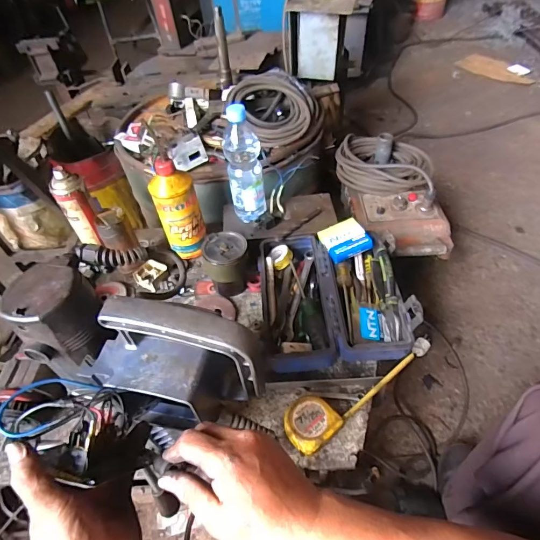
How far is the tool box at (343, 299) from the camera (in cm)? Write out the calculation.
Edges: (262, 309), (422, 309)
Real size ≈ 28.9 cm
Size in pixels = 422 - 262 = 160 px
Focal length ≈ 380 px
Distance = focal length · real size / size in pixels = 380 · 28.9 / 160 = 68.6 cm
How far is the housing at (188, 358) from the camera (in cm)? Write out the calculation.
Edges: (98, 322), (264, 384)
Real size ≈ 18.8 cm
Size in pixels = √((264 - 98)² + (384 - 322)²) = 177 px
Distance = focal length · real size / size in pixels = 380 · 18.8 / 177 = 40.4 cm
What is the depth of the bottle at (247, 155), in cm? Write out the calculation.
Edges: (233, 103), (254, 222)
Real size ≈ 23.1 cm
Size in pixels = √((254 - 233)² + (222 - 103)²) = 121 px
Distance = focal length · real size / size in pixels = 380 · 23.1 / 121 = 72.5 cm
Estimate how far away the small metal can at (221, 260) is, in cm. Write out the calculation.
Edges: (226, 231), (226, 297)
Real size ≈ 13.0 cm
Size in pixels = 297 - 231 = 66 px
Distance = focal length · real size / size in pixels = 380 · 13.0 / 66 = 74.8 cm
